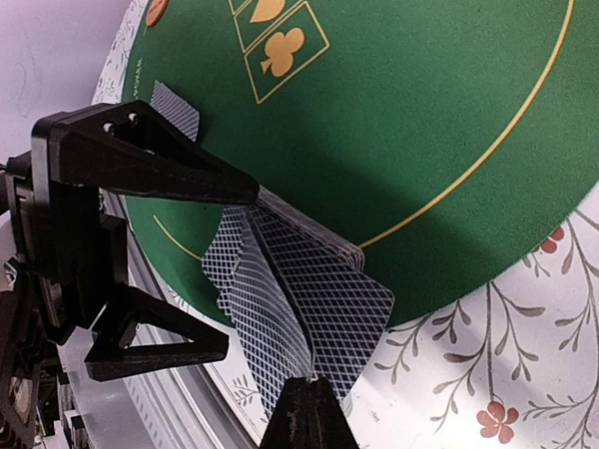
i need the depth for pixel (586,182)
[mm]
85 millimeters
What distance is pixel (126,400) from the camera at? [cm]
32.7 centimeters
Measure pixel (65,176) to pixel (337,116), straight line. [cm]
11.8 centimeters
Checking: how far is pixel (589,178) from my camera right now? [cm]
8.4 centimeters
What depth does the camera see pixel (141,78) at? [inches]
12.5 inches
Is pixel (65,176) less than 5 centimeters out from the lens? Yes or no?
no
